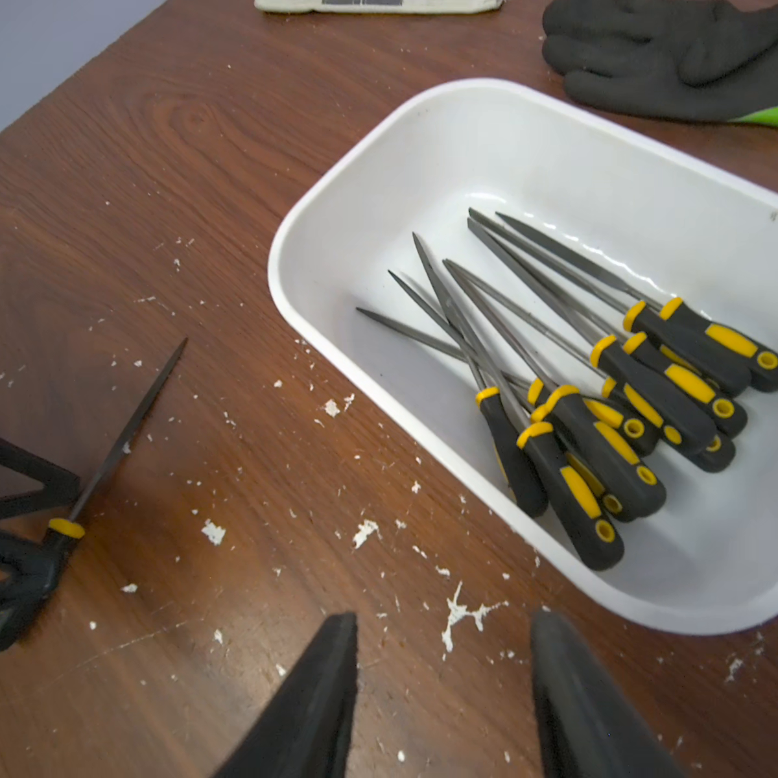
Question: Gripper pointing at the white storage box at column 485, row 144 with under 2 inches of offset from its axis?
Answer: No.

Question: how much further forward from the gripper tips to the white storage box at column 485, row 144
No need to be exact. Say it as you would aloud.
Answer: Nine inches.

